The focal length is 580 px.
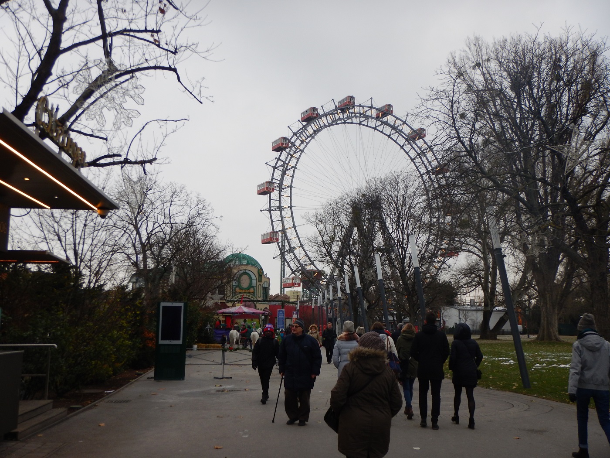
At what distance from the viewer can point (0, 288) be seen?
1205 centimetres

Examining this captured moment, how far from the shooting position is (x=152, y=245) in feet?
98.0

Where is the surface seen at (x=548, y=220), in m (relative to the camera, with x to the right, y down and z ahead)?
(6.30, -0.23, 14.95)

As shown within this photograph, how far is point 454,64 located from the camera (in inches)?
722

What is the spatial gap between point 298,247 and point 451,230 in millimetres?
28242

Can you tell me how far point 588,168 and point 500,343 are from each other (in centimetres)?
3012

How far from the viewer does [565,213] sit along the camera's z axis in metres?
14.0

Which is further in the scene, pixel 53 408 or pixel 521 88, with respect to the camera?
pixel 521 88

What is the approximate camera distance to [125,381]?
1675 centimetres

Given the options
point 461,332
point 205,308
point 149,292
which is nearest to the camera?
point 461,332

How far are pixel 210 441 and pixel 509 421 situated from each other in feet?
17.0

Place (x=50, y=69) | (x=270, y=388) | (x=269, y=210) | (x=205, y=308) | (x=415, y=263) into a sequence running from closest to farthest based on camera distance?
(x=50, y=69) < (x=270, y=388) < (x=415, y=263) < (x=205, y=308) < (x=269, y=210)

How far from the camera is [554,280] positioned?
42656 millimetres

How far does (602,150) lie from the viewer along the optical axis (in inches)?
502

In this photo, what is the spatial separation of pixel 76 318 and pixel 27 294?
1526 mm

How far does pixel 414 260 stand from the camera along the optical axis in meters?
21.0

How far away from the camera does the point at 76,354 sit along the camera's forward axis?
39.9 feet

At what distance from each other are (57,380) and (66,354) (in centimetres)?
103

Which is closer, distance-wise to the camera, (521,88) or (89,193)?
(89,193)

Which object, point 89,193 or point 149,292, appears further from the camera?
point 149,292

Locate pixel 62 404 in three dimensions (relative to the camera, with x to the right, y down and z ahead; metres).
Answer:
(-4.79, 3.46, 11.41)

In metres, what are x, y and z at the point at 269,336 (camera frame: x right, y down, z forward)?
(-0.80, 2.39, 12.82)

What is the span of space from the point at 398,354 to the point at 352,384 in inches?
218
